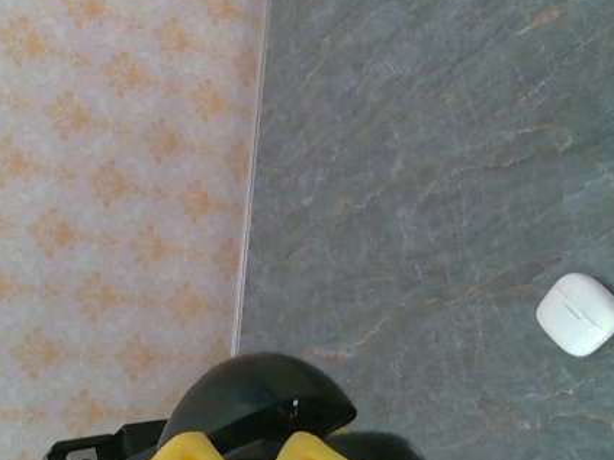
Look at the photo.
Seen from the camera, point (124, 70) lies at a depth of 71.8 cm.
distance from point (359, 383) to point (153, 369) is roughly 31.3 cm
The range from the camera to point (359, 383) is 52.5 cm.
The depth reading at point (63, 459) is 17.4 cm.
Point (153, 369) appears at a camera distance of 71.4 cm.
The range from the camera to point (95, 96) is 69.2 cm.
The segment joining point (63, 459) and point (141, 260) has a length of 55.9 cm.
